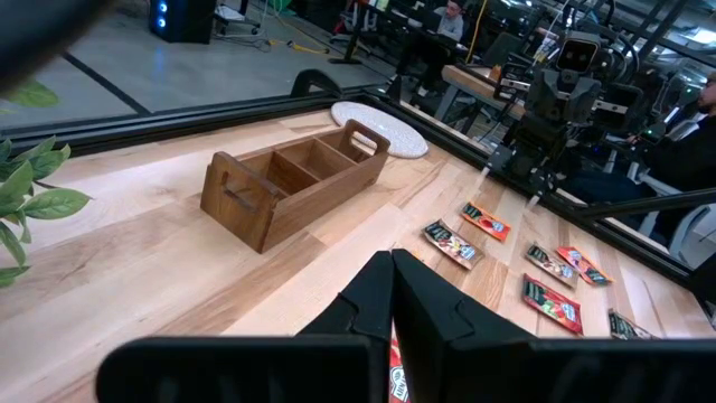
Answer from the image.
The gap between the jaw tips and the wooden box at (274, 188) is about 206 millimetres.
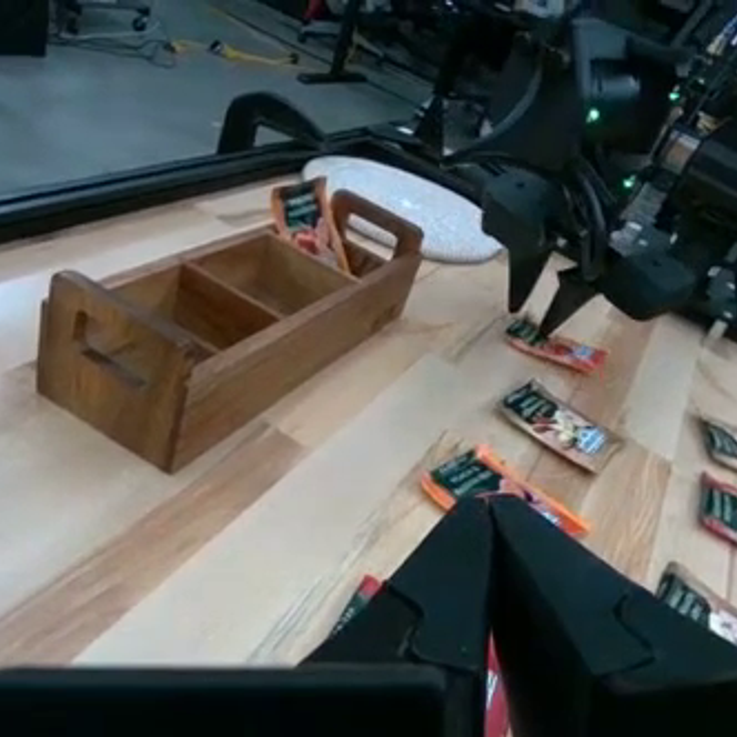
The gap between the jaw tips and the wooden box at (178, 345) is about 206 millimetres.
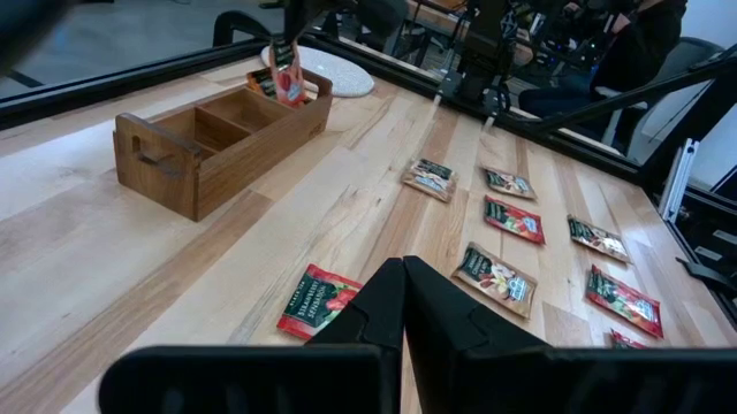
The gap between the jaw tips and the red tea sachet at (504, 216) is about 369 millimetres.
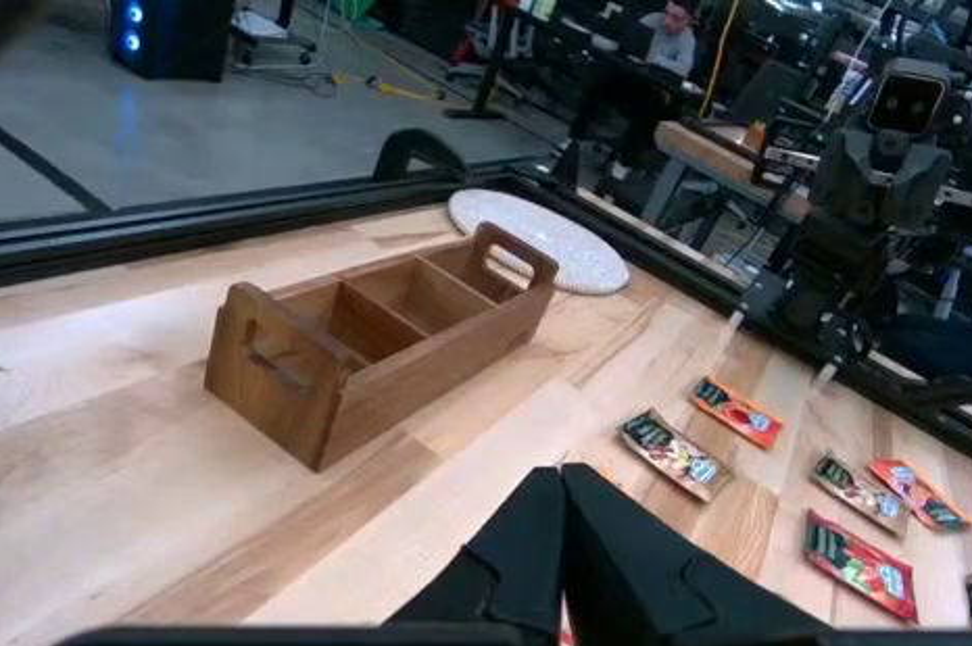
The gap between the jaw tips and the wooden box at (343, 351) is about 205 millimetres.
